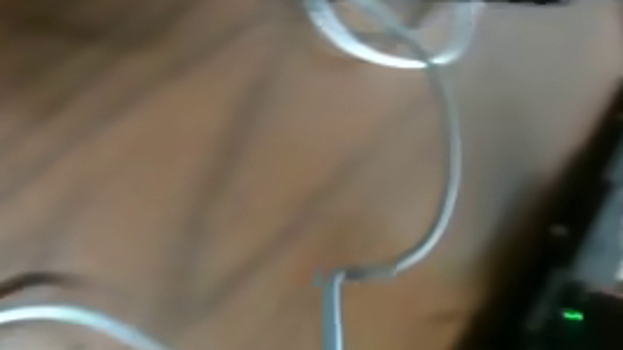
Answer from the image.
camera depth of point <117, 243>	19.4 cm.
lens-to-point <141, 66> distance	19.4 cm.
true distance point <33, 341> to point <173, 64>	7.8 cm.
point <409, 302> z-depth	31.6 cm.
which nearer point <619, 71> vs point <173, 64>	Point <173, 64>.
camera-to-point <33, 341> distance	17.8 cm.
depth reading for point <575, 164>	45.5 cm.
